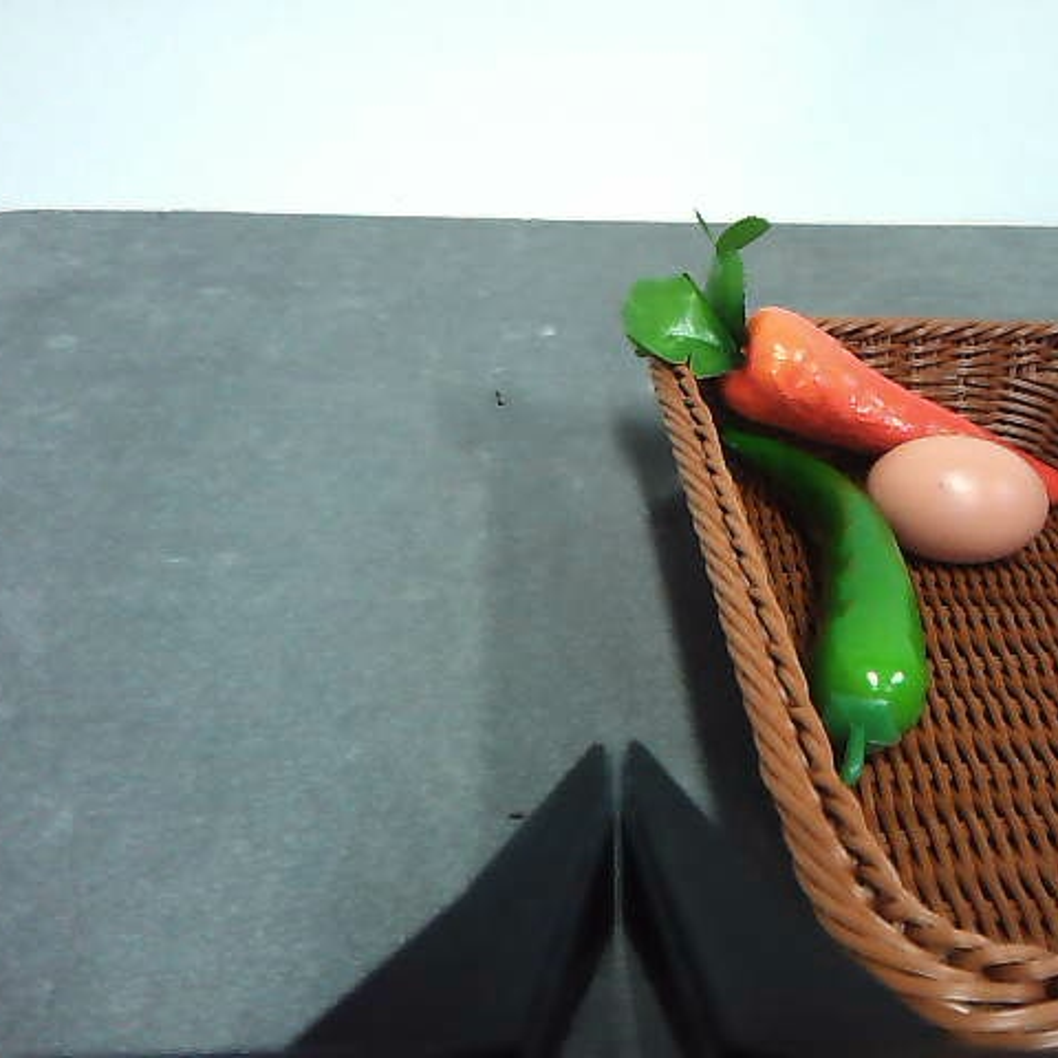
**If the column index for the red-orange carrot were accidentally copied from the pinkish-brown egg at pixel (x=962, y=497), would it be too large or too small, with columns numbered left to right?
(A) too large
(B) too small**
A

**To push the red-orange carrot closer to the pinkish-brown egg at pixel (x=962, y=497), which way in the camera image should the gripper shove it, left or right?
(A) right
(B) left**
A

